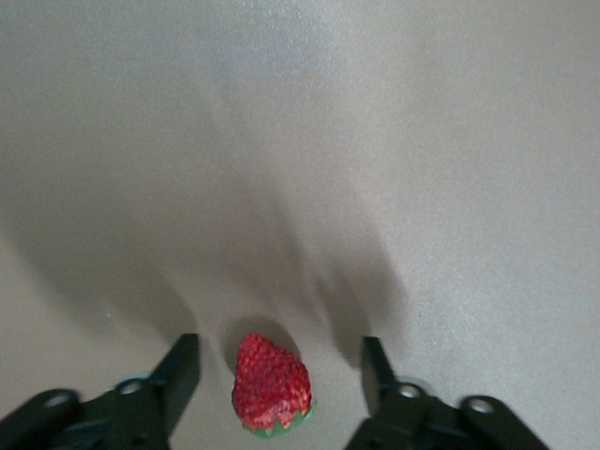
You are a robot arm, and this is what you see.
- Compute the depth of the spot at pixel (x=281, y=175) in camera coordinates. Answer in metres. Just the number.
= 0.144
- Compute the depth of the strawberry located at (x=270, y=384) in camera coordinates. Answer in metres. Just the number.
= 0.135
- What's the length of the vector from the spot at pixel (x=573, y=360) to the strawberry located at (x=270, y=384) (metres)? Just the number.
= 0.126
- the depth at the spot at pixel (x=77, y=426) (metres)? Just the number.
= 0.101
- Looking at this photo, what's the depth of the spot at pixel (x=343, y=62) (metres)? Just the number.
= 0.137
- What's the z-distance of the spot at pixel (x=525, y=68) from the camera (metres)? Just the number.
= 0.134
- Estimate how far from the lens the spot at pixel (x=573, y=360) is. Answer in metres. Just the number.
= 0.150
